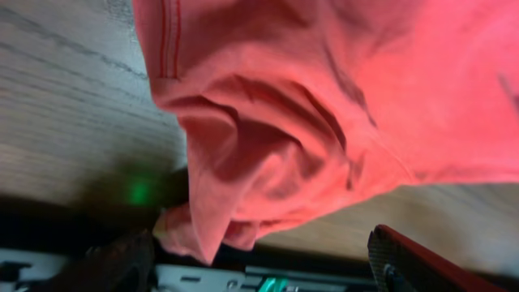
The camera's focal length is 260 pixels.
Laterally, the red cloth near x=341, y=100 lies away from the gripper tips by 5 centimeters right.
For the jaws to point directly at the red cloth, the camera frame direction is up.
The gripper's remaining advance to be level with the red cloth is 9 centimeters.
